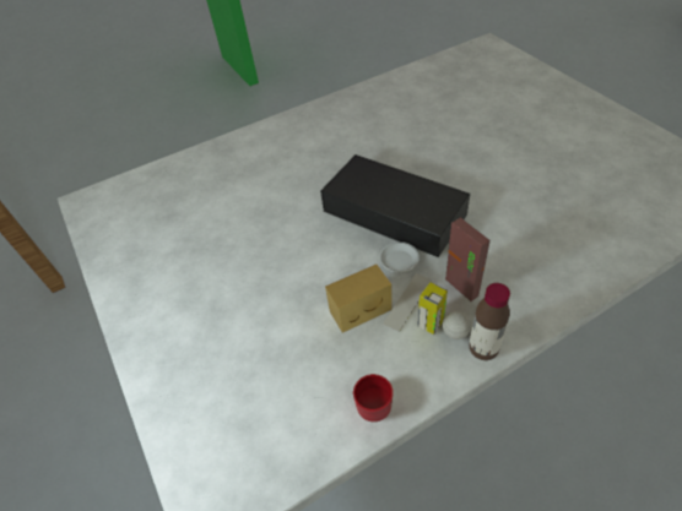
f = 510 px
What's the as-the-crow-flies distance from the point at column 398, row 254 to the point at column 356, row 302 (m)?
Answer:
0.163
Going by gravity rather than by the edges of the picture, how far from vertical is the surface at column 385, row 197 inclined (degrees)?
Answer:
90
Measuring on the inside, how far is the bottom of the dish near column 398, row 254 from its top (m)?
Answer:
0.008
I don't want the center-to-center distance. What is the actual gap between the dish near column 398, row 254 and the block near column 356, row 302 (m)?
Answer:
0.036
